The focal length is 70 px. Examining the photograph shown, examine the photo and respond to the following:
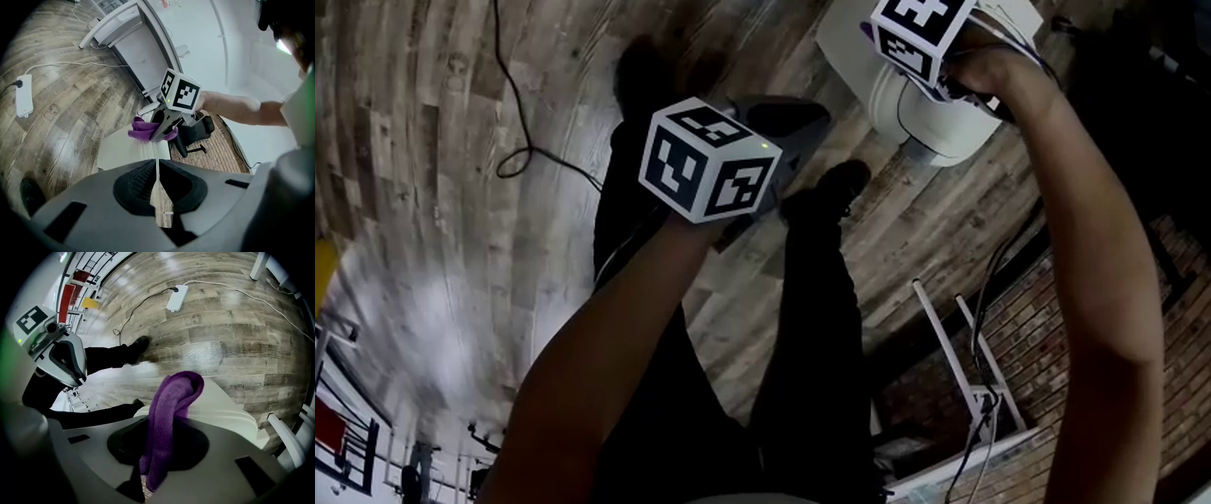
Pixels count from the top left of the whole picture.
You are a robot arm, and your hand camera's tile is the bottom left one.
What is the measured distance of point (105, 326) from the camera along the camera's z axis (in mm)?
773

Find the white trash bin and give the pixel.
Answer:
[232, 412]

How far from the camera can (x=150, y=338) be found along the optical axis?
1.706 feet

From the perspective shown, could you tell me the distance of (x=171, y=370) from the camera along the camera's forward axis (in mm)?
498

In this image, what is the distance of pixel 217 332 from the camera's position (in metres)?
0.32

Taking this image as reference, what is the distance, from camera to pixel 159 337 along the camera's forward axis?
0.48m

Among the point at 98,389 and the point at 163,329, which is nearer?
the point at 163,329

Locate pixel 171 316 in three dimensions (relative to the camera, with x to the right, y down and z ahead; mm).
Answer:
(83, -420, 411)

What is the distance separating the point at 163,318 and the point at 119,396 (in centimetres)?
95.4

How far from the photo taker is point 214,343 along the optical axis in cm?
34.0

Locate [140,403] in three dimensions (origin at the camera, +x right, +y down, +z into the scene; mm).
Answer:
(-172, 240, 700)

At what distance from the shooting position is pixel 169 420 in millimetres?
75

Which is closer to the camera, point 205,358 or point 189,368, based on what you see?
point 205,358

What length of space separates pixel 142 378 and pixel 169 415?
0.58 metres

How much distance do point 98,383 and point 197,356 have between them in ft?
5.12

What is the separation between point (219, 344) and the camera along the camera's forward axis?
13.02 inches

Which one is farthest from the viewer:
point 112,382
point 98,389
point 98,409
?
point 98,409

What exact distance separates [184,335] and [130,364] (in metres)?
0.50
